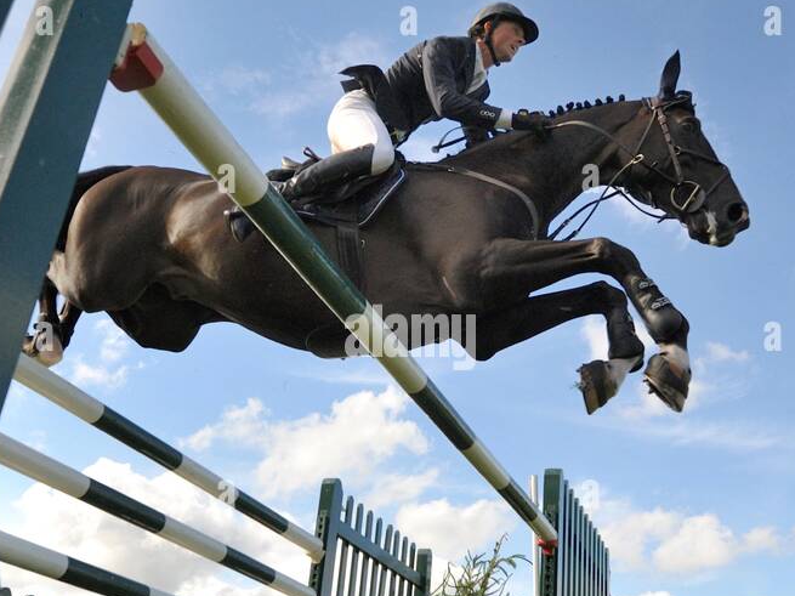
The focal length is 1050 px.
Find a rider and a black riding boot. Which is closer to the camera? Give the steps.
Rider: at (420, 98), depth ~ 413.0 cm
Black riding boot: at (325, 172), depth ~ 354.1 cm
Depths: 354.1 < 413.0
Closer to the camera: black riding boot
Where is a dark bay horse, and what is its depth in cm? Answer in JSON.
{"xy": [415, 249], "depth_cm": 372.7}
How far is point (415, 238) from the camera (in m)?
3.725
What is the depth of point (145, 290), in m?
3.883
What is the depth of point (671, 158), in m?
4.087
